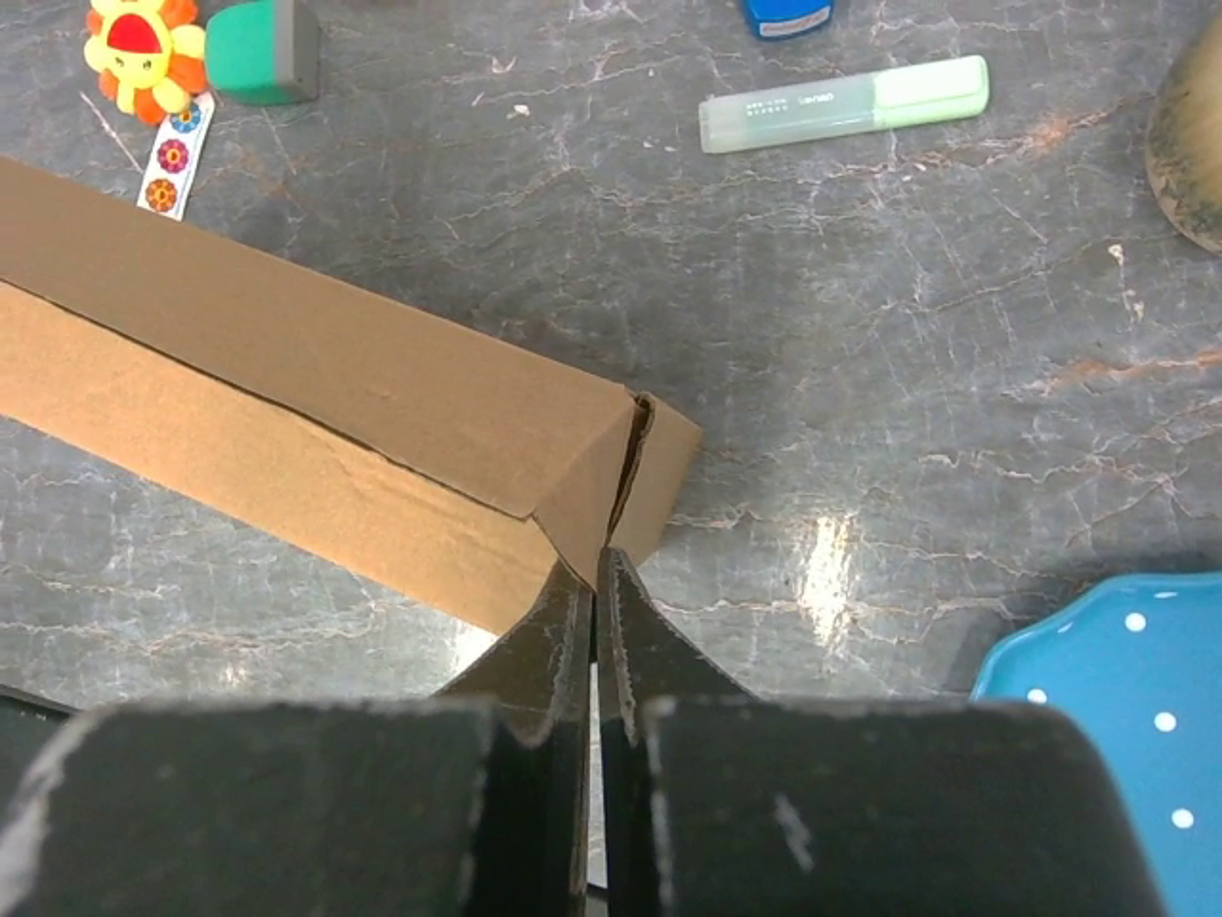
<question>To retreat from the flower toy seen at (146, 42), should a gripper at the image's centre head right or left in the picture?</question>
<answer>Right.</answer>
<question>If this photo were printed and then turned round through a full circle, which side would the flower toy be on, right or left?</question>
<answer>Left.</answer>
